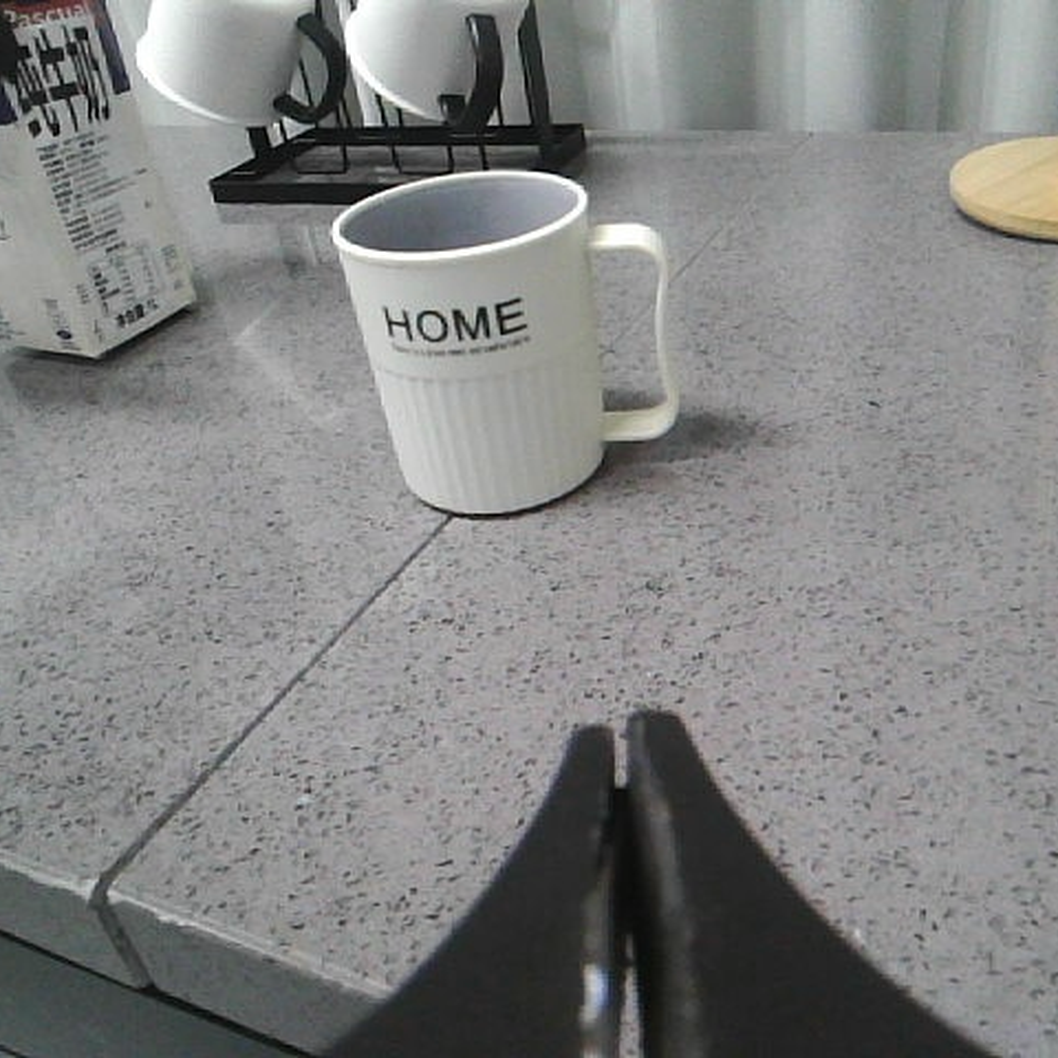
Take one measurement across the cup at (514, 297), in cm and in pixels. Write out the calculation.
Real span ≈ 11.5 cm
Edge pixels: (478, 173), (570, 491)
Apparent span = √((570 - 478)² + (491 - 173)²) = 331 px
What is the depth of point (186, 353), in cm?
52.0
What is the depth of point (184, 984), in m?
0.264
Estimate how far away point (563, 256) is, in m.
0.336
